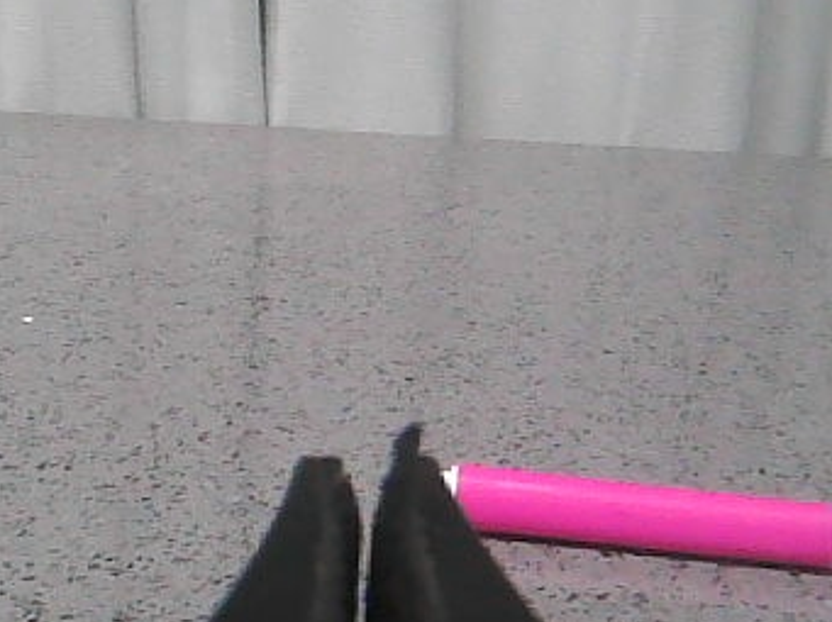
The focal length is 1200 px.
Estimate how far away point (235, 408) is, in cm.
36.4
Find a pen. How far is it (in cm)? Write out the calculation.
Position in the image: (516, 503)
Opposite edges: (711, 557), (718, 494)
Span in pixels = √((718 - 711)² + (557 - 494)²) = 63 px
Actual span ≈ 1.5 cm
Depth = focal length × actual span / span in pixels = 1200 × 1.5 / 63 = 28.6 cm
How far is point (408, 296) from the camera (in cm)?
45.4
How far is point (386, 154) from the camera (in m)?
0.633
